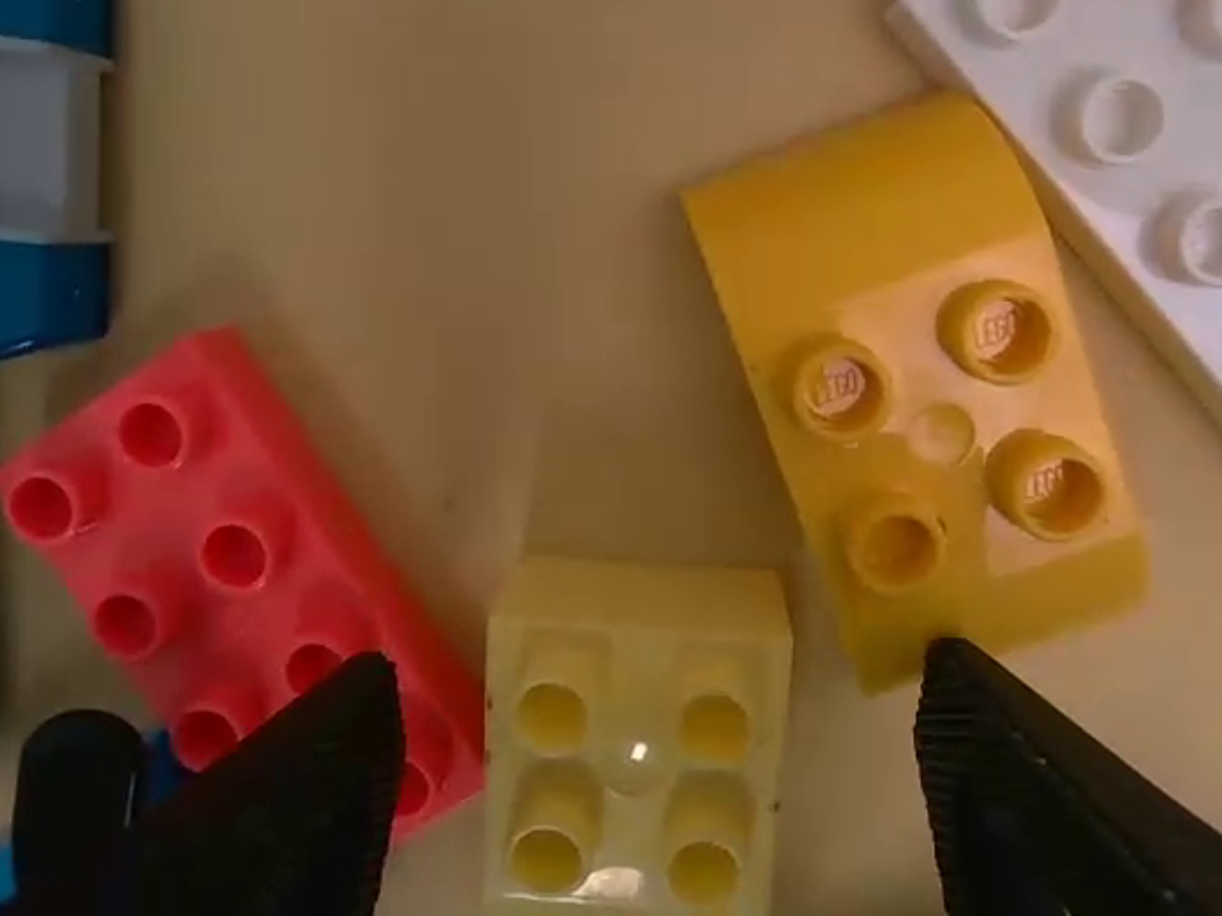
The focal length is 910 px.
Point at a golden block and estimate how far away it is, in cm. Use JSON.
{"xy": [917, 383], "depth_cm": 9.2}
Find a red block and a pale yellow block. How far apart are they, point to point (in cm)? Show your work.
Red block: at (244, 546), depth ≈ 10.6 cm
Pale yellow block: at (636, 731), depth ≈ 9.6 cm
Difference across the image ≈ 5.0 cm
Depth difference = 10.6 - 9.6 = 1.0 cm
Straight-line distance = √(difference across the image² + depth difference²) = √(5.0² + 1.0²) = 5.1 cm
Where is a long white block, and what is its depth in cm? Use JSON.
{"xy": [1195, 175], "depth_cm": 9.6}
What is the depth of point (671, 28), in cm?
10.5
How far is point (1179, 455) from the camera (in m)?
0.109
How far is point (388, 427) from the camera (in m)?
0.114
